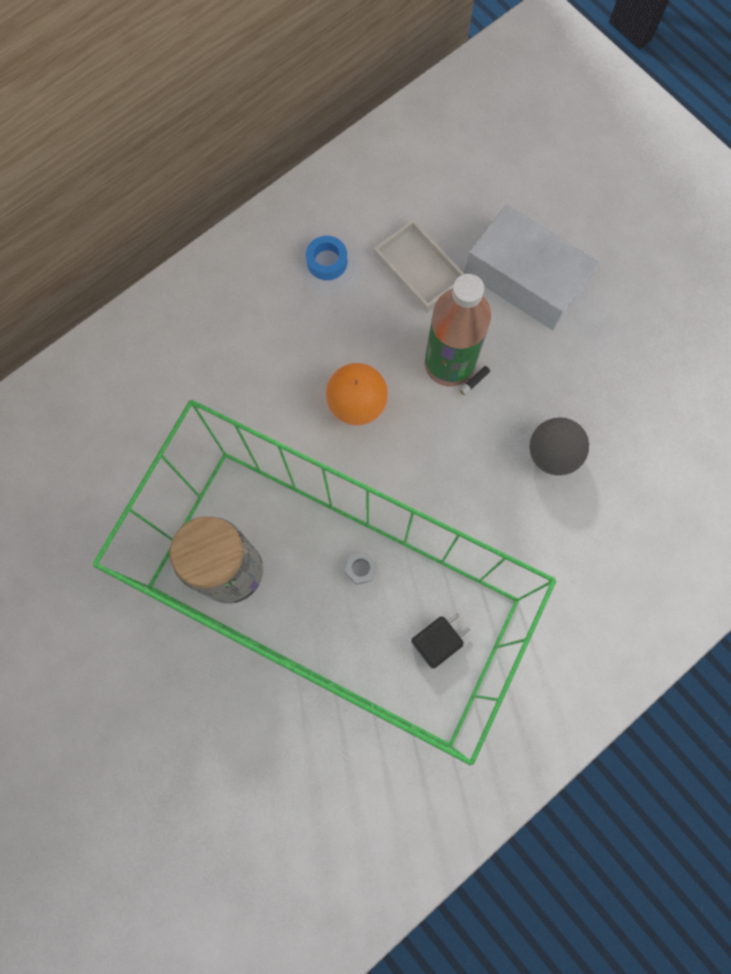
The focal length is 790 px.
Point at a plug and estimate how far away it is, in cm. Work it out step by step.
Location: (439, 641)
Edge pixels: (430, 623), (454, 653)
Span in pixels = √((454 - 430)² + (653 - 623)²) = 38 px
True span ≈ 4.1 cm
Depth = focal length × true span / span in pixels = 790 × 4.1 / 38 = 85.2 cm
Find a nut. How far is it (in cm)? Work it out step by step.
Location: (361, 557)
Edge pixels: (356, 584), (365, 553)
Span in pixels = √((365 - 356)² + (584 - 553)²) = 32 px
True span ≈ 3.6 cm
Depth = focal length × true span / span in pixels = 790 × 3.6 / 32 = 88.9 cm
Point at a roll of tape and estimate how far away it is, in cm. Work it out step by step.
Location: (322, 246)
Edge pixels: (326, 236), (326, 280)
Span in pixels = 280 - 236 = 44 px
True span ≈ 5.6 cm
Depth = focal length × true span / span in pixels = 790 × 5.6 / 44 = 100.5 cm
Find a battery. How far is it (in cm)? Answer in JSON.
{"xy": [474, 380], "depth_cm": 94.4}
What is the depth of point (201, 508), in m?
0.919
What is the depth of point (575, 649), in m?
0.879
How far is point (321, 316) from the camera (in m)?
0.976
